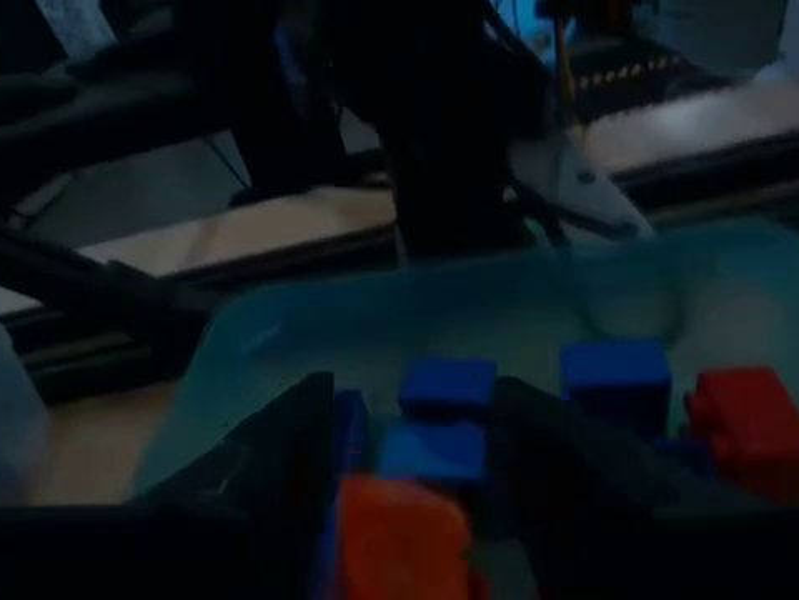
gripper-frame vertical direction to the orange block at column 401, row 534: down
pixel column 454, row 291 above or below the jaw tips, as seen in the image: above
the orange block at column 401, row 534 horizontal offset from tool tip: 2 mm left
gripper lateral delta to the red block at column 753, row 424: 94 mm right
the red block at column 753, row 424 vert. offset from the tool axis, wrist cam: 25 mm down
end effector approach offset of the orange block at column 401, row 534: 6 mm
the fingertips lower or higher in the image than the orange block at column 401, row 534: higher
